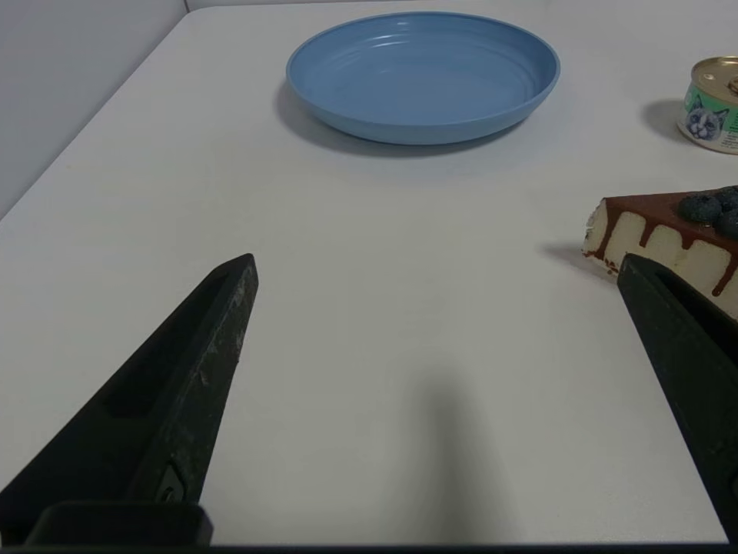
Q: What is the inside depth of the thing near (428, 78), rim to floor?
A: 0.022 meters.
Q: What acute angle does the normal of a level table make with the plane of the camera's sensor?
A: 45 degrees.
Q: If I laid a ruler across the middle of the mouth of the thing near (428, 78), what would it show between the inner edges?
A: 0.185 meters.
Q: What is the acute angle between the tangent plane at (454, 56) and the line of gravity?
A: 83 degrees.
